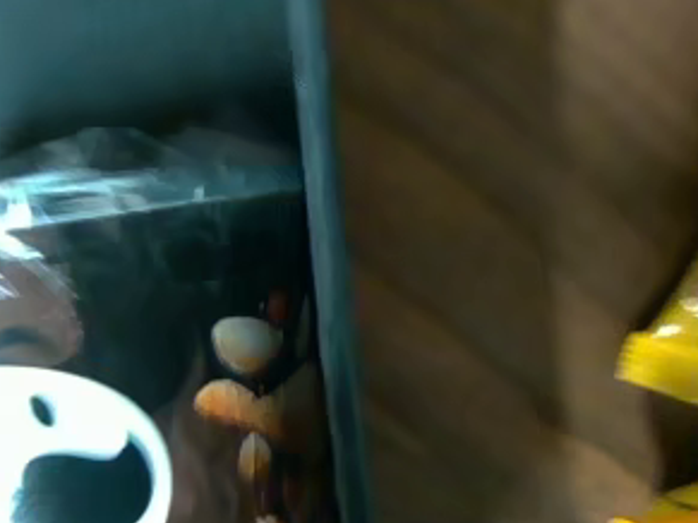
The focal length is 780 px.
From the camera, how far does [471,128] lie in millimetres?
152

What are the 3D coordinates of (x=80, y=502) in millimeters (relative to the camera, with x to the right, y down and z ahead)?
(-31, 28, 88)

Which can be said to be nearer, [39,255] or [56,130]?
[39,255]

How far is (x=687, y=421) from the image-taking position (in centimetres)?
16.3

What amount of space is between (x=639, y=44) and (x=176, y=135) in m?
0.09

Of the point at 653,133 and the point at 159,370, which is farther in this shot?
the point at 653,133

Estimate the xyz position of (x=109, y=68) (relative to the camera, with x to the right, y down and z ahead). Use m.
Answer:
(-0.043, -0.035, 0.146)

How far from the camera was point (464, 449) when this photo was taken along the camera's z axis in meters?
0.16

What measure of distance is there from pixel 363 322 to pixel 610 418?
57 mm

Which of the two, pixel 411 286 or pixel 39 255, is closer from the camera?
pixel 39 255

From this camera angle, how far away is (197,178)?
3.68 inches

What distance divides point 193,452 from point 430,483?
0.268 feet

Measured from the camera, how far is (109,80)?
0.15 metres

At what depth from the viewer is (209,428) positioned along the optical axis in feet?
0.31

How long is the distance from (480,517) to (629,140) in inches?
3.30

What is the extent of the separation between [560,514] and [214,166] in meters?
0.11

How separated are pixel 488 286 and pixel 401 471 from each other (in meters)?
0.04

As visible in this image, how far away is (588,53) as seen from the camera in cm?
15.2

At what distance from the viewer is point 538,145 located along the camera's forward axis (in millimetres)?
154

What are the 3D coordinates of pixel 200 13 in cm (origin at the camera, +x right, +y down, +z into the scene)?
(-2.7, -4.5, 14.6)

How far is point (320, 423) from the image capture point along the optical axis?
0.11 metres
